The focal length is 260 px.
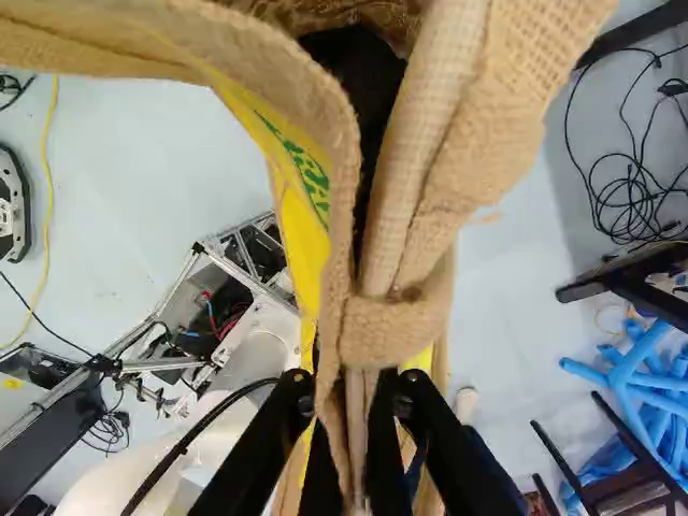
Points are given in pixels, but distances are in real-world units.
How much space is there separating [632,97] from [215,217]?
5.431 ft

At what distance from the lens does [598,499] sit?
1046mm

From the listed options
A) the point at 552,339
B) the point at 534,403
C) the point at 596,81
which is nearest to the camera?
the point at 596,81

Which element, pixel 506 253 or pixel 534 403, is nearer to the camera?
pixel 506 253

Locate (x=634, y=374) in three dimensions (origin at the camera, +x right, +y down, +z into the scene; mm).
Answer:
(1312, 505, 1159)

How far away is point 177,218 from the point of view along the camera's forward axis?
111.3cm

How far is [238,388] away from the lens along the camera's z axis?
0.46m

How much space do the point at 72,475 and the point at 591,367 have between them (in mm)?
3564

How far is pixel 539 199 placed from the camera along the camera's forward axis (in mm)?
1017

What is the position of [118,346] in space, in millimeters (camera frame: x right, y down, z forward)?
(-528, 178, 565)

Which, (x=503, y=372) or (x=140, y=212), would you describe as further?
(x=503, y=372)

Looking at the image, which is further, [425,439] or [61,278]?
[61,278]

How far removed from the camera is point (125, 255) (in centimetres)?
118.4

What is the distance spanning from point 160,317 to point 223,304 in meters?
0.15

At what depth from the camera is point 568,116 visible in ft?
2.98

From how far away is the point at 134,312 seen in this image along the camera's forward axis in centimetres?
129.0

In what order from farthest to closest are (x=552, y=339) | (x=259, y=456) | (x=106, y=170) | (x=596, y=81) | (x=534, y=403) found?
(x=534, y=403) → (x=552, y=339) → (x=106, y=170) → (x=596, y=81) → (x=259, y=456)

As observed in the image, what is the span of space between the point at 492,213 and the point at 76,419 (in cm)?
240.6

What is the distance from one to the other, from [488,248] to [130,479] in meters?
1.21

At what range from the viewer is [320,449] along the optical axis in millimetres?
93

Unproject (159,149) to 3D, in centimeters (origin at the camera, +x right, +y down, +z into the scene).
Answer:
(-78.1, -46.9, 101.6)

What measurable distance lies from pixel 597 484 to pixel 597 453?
0.63m

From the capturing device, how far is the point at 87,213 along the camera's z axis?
3.684ft
